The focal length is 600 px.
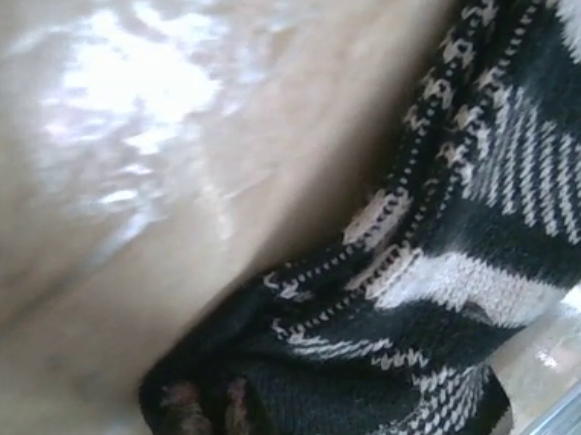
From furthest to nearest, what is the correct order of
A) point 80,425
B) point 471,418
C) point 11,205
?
point 471,418 > point 80,425 > point 11,205

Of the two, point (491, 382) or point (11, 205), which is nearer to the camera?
point (11, 205)

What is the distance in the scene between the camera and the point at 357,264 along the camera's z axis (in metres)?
0.10

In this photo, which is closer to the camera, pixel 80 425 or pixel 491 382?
pixel 80 425

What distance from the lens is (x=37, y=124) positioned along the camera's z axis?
0.06 meters

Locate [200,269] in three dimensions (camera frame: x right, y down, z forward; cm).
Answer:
(-1.3, 0.7, 8.5)

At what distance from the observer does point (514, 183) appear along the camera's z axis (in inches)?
4.22

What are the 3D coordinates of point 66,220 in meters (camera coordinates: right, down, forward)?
(-0.026, 0.000, 0.066)

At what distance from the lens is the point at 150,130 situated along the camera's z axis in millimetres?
67

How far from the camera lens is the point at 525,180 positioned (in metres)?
0.11

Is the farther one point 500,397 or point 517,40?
point 500,397

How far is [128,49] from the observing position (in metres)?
0.06

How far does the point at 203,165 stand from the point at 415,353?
0.06 meters

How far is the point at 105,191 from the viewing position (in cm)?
6.8

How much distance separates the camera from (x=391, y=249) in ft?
0.32

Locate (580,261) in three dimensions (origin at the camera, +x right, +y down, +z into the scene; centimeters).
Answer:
(5.9, 0.9, 13.2)

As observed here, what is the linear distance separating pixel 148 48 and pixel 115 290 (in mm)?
33

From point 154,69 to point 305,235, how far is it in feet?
0.14

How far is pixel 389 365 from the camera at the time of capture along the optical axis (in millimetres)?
112

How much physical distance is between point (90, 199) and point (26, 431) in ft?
0.12

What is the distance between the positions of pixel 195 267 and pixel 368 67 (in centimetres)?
3.7

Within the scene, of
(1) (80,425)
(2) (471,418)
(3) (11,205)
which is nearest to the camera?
(3) (11,205)

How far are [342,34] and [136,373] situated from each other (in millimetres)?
57
